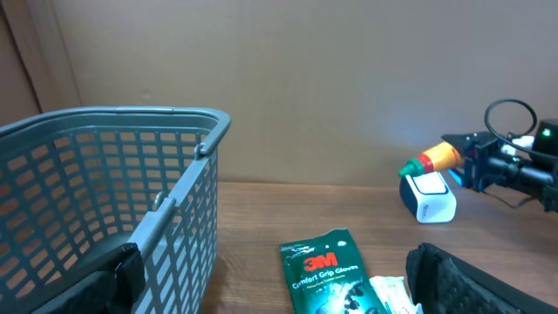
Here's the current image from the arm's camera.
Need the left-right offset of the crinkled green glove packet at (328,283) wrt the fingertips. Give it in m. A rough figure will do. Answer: 0.08 right
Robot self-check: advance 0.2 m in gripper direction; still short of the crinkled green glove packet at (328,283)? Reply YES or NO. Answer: YES.
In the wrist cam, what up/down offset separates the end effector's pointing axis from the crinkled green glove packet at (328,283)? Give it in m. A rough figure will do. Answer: 0.30 down
